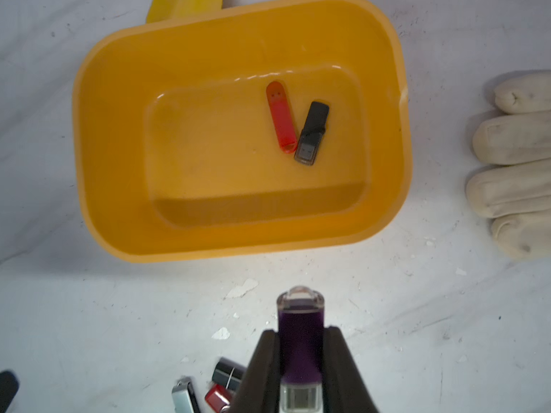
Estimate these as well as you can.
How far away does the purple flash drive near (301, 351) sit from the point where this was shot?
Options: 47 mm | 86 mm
86 mm
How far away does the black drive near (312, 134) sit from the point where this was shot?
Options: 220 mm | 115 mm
220 mm
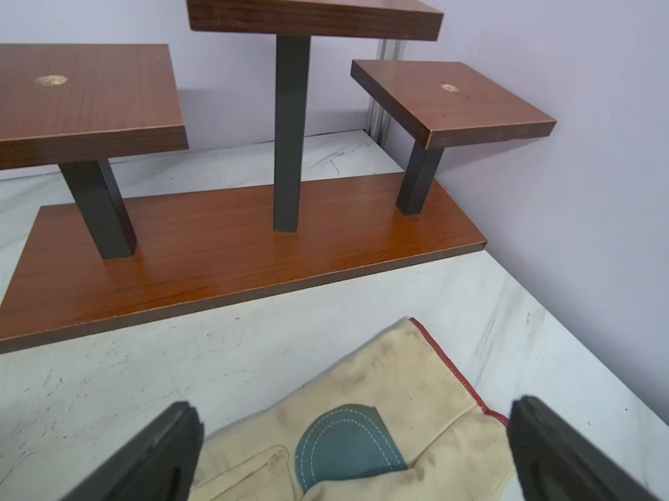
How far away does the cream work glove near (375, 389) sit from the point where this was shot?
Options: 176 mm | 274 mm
274 mm
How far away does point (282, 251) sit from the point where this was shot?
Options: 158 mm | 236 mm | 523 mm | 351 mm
351 mm
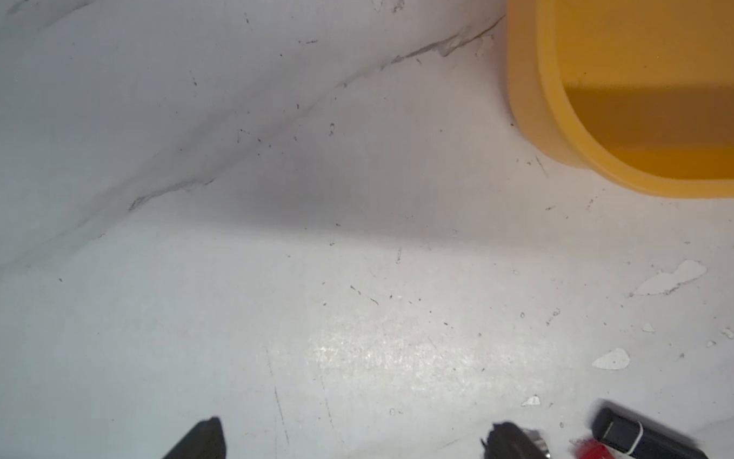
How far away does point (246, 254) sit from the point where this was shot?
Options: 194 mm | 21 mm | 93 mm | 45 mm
194 mm
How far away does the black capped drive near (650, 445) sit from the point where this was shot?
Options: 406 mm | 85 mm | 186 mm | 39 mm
186 mm
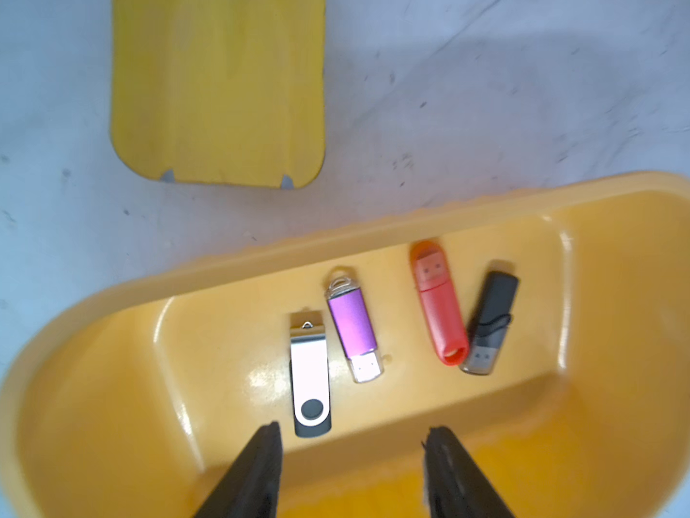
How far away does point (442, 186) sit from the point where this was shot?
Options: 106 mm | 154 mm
154 mm
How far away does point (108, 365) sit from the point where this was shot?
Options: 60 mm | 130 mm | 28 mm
130 mm
